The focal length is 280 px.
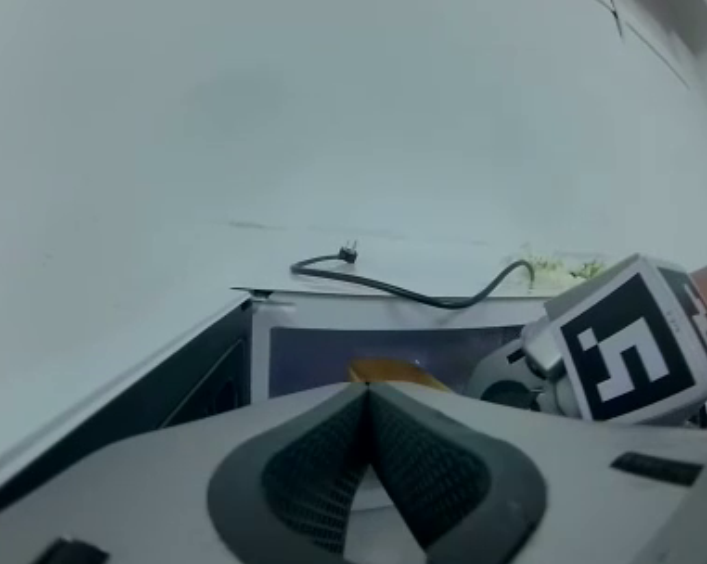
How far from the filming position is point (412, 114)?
1.749 feet

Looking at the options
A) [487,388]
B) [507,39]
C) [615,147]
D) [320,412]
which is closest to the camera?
[320,412]

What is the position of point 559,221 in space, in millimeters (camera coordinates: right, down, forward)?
(572, -151, 648)

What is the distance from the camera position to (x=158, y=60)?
42.3 cm

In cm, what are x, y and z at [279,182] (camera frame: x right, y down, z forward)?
(-14.6, -18.8, 50.9)

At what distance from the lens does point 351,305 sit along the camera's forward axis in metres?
0.223

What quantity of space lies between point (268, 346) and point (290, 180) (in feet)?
1.259

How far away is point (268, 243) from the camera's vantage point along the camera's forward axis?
1.713 ft

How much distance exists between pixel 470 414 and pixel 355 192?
0.508 meters

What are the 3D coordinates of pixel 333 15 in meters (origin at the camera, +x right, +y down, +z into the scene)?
(-0.059, -0.601, 0.466)

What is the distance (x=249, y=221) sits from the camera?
511mm

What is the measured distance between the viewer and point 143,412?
8.2 cm

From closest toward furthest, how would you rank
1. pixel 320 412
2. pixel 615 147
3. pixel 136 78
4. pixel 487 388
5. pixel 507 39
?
pixel 320 412
pixel 487 388
pixel 136 78
pixel 507 39
pixel 615 147

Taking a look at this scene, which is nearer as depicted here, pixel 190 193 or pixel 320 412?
pixel 320 412

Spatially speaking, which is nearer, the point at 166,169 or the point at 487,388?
the point at 487,388

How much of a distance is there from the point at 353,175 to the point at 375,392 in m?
0.499

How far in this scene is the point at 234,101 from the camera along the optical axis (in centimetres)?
46.9

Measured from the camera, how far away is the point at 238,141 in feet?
1.587

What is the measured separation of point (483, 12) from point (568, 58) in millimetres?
360

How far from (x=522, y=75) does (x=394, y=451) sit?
0.910 meters

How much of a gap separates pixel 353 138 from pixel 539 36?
0.744 m

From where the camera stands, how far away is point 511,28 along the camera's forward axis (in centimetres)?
53.8

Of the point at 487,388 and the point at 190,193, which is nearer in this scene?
the point at 487,388
